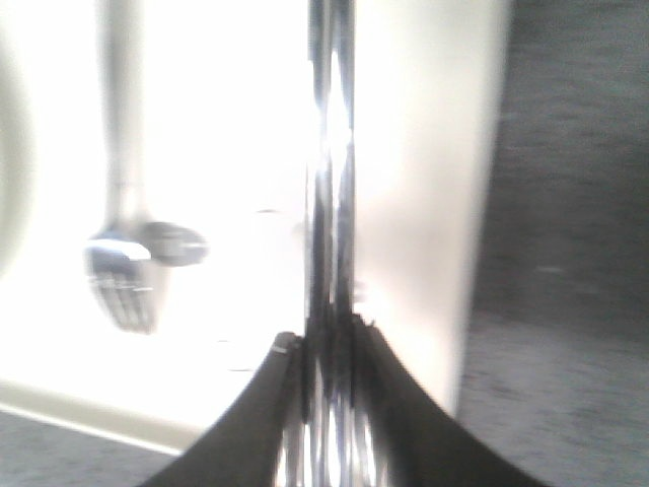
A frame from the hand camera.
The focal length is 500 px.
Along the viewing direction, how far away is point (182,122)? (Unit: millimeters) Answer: Approximately 195 millimeters.
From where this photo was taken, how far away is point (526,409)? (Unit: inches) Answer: Approximately 7.5 inches.
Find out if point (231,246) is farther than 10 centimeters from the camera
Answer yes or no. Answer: Yes.
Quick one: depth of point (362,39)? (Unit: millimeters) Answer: Approximately 176 millimeters.
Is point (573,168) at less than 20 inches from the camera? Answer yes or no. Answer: Yes.
